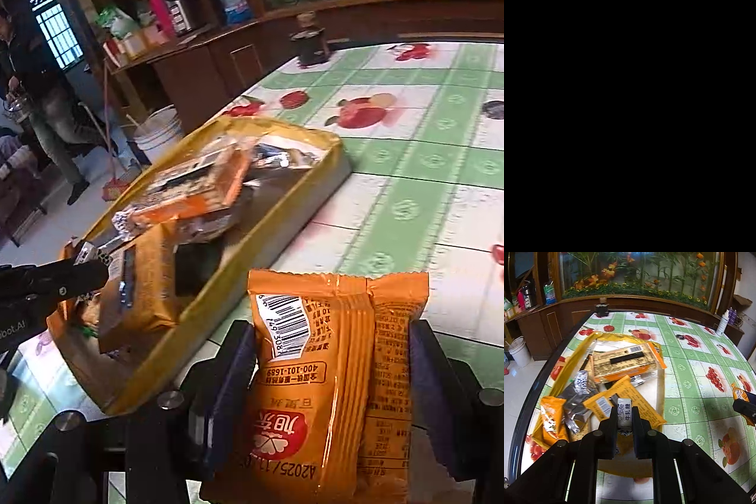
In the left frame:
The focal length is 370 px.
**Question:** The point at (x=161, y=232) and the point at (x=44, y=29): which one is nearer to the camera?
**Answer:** point at (x=161, y=232)

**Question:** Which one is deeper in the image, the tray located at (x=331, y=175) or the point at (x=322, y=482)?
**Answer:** tray located at (x=331, y=175)

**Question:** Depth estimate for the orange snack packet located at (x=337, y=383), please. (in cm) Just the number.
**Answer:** 9.8

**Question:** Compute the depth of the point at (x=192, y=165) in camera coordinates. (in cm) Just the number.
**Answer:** 30.1

